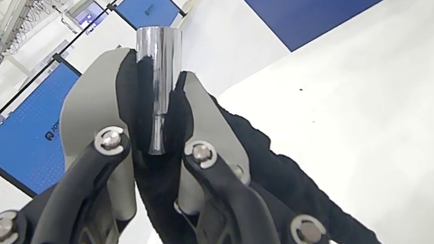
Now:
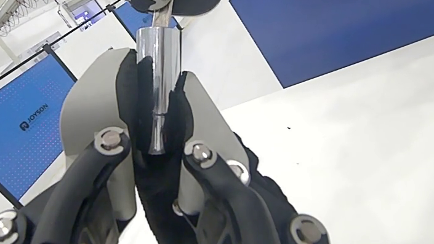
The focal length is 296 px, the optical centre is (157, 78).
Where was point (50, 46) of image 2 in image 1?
[59, 55]
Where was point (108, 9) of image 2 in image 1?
[109, 8]
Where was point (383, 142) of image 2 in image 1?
[393, 86]
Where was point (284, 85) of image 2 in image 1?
[291, 49]
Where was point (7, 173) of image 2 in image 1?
[42, 183]
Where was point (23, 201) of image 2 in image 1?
hidden
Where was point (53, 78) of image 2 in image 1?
[68, 86]
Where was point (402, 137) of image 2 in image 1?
[412, 78]
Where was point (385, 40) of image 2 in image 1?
out of view
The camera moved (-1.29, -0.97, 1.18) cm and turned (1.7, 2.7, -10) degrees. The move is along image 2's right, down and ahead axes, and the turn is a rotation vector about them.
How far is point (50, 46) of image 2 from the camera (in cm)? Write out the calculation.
In image 1: (59, 55)
Lens distortion: small
Without the rotation = (59, 55) rotated by (-1.7, -2.7, 10) degrees = (48, 45)
Disparity in x = 48 - 50 = -2 px, too small to triangulate
Estimated depth ≈ 371.8 cm
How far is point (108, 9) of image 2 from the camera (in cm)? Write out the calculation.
In image 1: (109, 8)
Lens distortion: small
Without the rotation = (109, 8) rotated by (-1.7, -2.7, 10) degrees = (107, 8)
Disparity in x = 107 - 108 = -1 px, too small to triangulate
Estimated depth ≈ 464.6 cm
